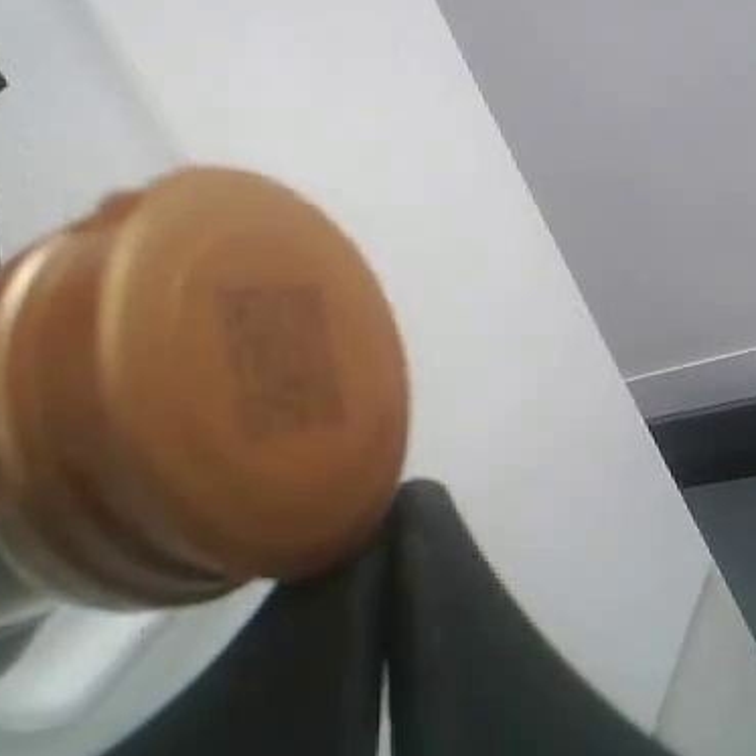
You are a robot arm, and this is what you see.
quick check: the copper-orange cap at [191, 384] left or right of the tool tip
Left!
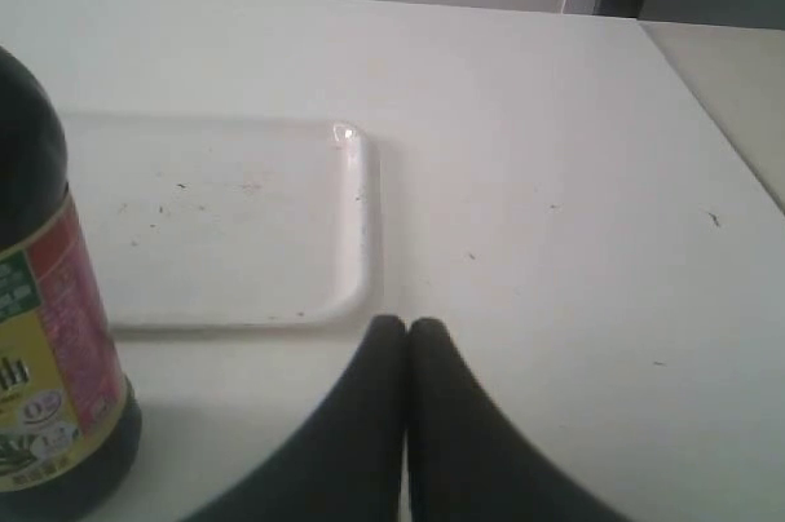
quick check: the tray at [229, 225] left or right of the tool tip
Left!
